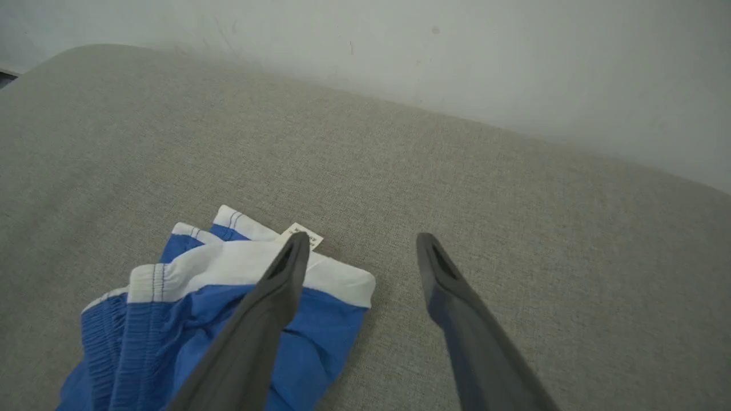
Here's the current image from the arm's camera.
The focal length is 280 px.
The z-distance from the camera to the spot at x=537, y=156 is 30.3 centimetres.
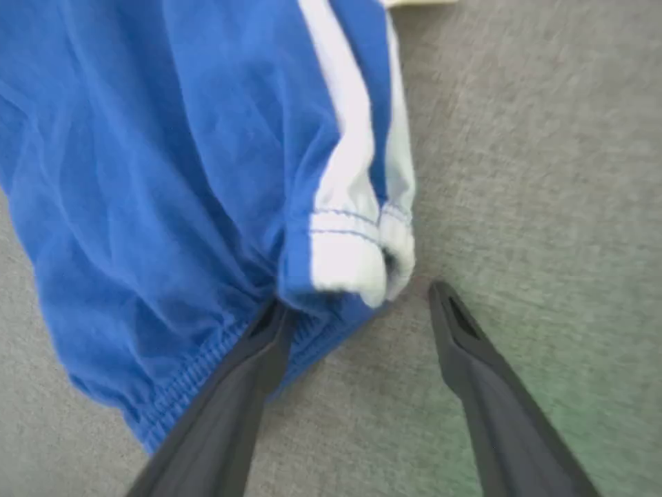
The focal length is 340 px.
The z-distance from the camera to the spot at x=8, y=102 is 15.5 centimetres.
